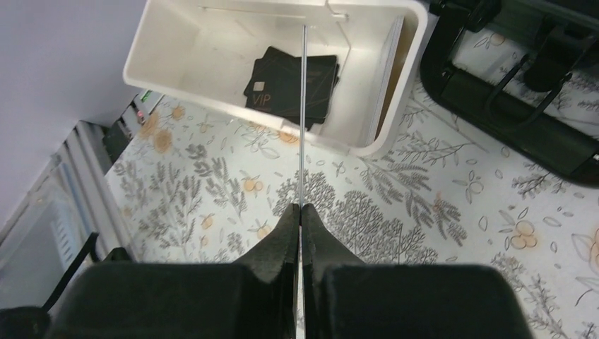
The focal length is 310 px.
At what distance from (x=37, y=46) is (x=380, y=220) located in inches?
16.26

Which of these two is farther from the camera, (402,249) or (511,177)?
(402,249)

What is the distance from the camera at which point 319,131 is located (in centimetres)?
25.8

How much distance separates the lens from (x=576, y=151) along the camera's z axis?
0.545ft

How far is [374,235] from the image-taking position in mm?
232

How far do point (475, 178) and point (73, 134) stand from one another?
515mm

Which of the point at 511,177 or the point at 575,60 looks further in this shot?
the point at 511,177

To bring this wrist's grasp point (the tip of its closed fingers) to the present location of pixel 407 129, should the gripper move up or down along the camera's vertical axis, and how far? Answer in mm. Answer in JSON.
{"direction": "up", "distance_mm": 51}

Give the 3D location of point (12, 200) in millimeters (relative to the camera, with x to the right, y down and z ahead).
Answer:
(-452, 44, 471)

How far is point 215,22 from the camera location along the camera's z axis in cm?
31.0

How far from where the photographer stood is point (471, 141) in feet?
0.688

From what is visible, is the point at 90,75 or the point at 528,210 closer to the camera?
the point at 528,210

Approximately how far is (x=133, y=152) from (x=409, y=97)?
1.074 ft

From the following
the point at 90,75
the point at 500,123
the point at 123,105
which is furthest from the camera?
the point at 123,105

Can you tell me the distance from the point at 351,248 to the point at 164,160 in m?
0.237

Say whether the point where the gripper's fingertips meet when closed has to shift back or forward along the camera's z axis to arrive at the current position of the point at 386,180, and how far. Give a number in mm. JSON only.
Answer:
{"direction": "forward", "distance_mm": 84}

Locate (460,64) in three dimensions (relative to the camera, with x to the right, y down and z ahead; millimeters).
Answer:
(115, -78, 219)

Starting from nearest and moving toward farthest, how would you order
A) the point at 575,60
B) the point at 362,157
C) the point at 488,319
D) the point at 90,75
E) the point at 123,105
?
the point at 488,319 → the point at 575,60 → the point at 362,157 → the point at 90,75 → the point at 123,105

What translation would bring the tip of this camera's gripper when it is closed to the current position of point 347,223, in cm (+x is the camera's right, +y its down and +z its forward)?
(3.7, 2.2, 9.3)

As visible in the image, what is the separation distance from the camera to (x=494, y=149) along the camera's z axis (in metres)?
0.203

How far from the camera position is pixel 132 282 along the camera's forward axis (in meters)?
0.032

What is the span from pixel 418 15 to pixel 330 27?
76 mm

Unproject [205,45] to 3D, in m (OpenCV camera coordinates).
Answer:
(-0.107, -0.140, 0.334)

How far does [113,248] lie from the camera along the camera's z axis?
361 mm

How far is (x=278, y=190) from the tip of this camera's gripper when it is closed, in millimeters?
127

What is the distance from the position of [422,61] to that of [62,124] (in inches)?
18.93

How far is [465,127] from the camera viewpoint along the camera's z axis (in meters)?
0.213
